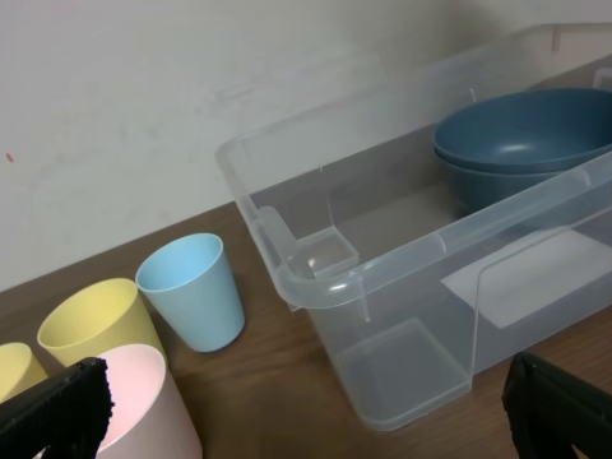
tip-to-pink cup near column 149, row 432 offset:
7.8 centimeters to the left, then 11.9 centimeters down, then 7.7 centimeters forward
the blue-grey bowl near column 534, row 131 depth along approach from fingertips:
36.7 centimeters
the yellow cup near column 101, row 307 depth along approach from fingertips:
21.2 centimeters
sideways move to the blue-grey bowl near column 534, row 131:
25.0 centimeters to the right
sideways move to the yellow cup near column 101, row 307:
16.6 centimeters to the left
